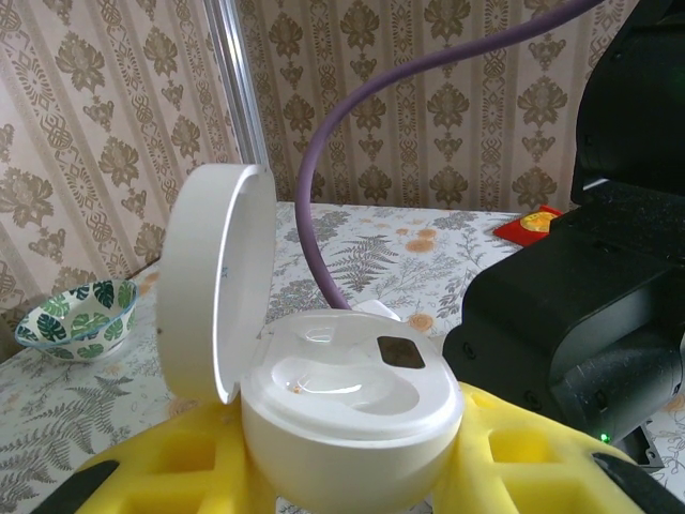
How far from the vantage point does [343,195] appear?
84.5cm

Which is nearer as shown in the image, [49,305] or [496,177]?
[49,305]

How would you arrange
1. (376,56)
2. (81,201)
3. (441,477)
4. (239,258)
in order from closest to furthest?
(441,477)
(239,258)
(81,201)
(376,56)

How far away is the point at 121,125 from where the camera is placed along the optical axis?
0.611 m

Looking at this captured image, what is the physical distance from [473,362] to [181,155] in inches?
27.35

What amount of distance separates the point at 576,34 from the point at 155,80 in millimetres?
625

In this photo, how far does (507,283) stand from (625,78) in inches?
3.29

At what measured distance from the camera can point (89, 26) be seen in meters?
0.555

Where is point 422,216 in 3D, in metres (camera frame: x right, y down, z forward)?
(0.126, -0.068, 0.692)

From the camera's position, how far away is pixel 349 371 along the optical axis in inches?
3.04

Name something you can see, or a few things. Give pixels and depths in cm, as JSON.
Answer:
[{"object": "white charging case", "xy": [348, 402], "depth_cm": 6.7}]

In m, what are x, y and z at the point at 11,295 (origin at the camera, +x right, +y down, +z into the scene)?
(-0.405, 0.045, 0.499)

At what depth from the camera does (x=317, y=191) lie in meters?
0.865

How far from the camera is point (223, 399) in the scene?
2.66 inches

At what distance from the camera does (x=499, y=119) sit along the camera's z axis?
0.655 m

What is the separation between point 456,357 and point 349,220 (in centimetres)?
57.7

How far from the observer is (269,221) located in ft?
0.331
